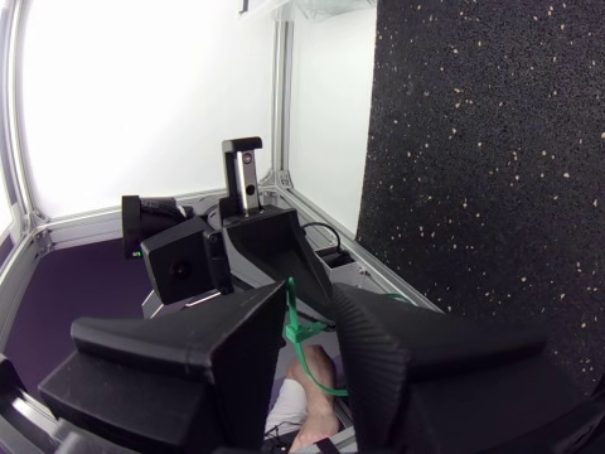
Looking at this photo, is the point at [460, 288] or the point at [214, 143] farther from where the picture was taken?

Between the point at [214, 143] and the point at [460, 288], the one that lies farther from the camera is the point at [214, 143].

Camera distance of the point at [306, 169]?

The point at [306, 169] has a depth from the camera of 70 cm.

Work out how far the point at [74, 136] is from the camera's viewpoint.

The distance between the lens and the point at [74, 136] is 53 cm.

The point at [189, 43] is how far from the point at [460, 288]?

The distance separating the point at [460, 288] and the point at [189, 43] is roughly 76 cm.

how far is it the point at [214, 143] to the point at [127, 96]

The 3D distance between the point at [214, 143] and the point at [127, 96] comes to 27 cm.

